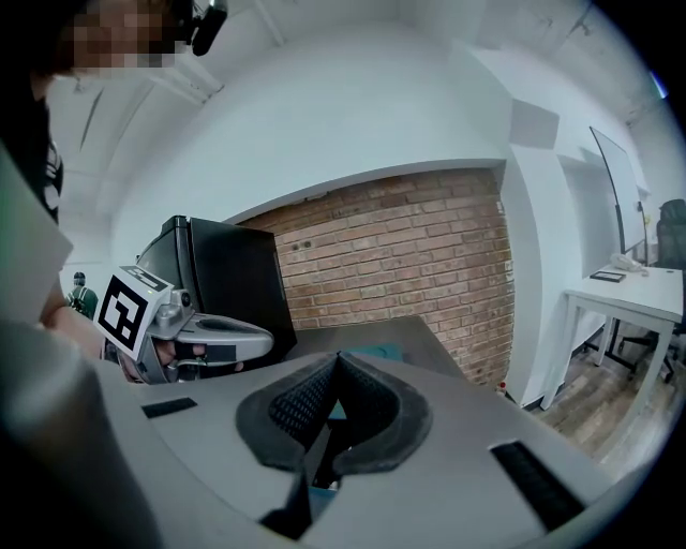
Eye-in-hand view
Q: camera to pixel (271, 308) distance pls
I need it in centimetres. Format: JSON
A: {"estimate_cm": 52.6}
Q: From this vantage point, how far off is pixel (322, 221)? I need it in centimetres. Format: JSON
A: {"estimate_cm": 79.6}
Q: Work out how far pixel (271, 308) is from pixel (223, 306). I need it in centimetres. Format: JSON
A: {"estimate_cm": 19.3}
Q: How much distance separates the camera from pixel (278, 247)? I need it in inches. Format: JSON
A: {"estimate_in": 33.6}
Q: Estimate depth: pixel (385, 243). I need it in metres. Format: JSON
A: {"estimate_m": 0.746}
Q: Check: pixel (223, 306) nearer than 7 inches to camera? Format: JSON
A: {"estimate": false}
